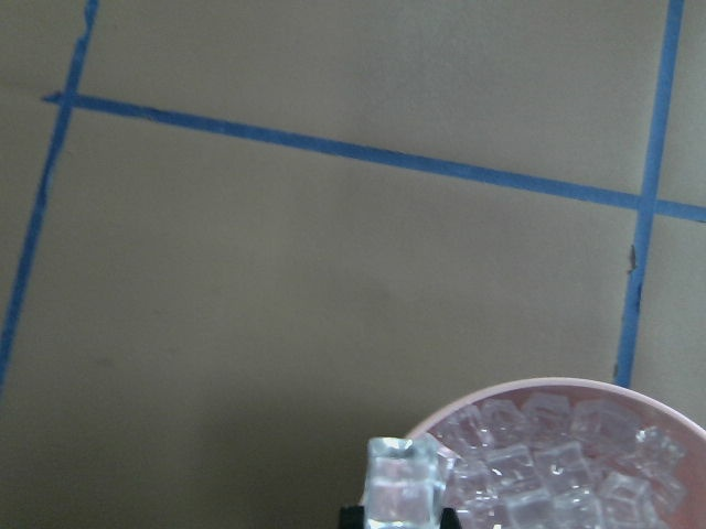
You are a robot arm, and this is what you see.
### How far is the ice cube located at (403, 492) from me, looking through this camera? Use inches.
6.2 inches

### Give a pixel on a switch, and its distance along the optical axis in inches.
I don't see the switch anywhere in the frame.

